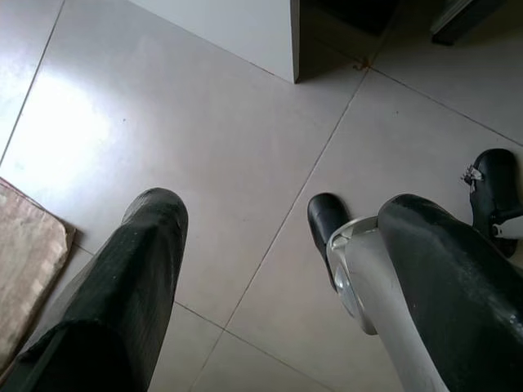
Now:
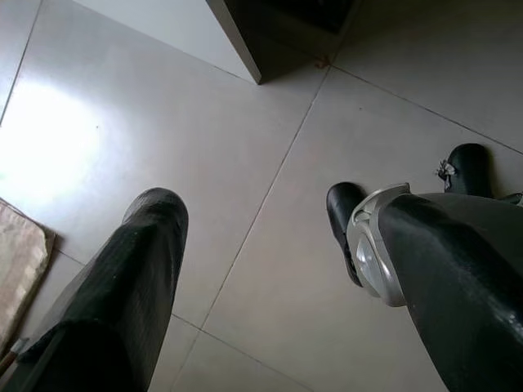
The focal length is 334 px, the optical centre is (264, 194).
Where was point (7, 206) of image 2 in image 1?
[25, 198]
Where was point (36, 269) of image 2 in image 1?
[54, 264]
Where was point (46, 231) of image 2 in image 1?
[67, 225]
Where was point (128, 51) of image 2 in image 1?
[160, 43]
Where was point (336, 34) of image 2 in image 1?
[376, 36]
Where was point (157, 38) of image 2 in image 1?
[191, 31]
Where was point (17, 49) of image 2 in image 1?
[41, 35]
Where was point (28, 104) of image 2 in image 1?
[50, 93]
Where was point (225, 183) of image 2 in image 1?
[256, 182]
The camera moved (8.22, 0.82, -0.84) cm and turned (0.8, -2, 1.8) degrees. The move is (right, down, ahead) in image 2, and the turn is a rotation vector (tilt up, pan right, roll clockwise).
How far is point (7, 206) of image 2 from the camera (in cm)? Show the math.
Match in image 1: (25, 198)
Lens distortion: small
Without the rotation = (25, 198) rotated by (-0.8, 2, -1.8) degrees = (42, 210)
Shift in x = 42 - 7 = 35 px
Pixels from centre = 42 - 264 = -222 px
Depth = (focal length * move right - pixels from centre * move ahead) / shift = (334 * 8.22 - (-222) * (-0.84)) / 35 = (2745.48 - 186.48) / 35 = 2559 / 35 = 73.1 cm
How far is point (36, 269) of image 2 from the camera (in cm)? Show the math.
Match in image 1: (54, 264)
Lens distortion: small
Without the rotation = (54, 264) rotated by (-0.8, 2, -1.8) degrees = (72, 274)
Shift in x = 72 - 36 = 36 px
Pixels from centre = 72 - 264 = -192 px
Depth = (focal length * move right - pixels from centre * move ahead) / shift = (334 * 8.22 - (-192) * (-0.84)) / 36 = (2745.48 - 161.28) / 36 = 2584.2 / 36 = 71.8 cm
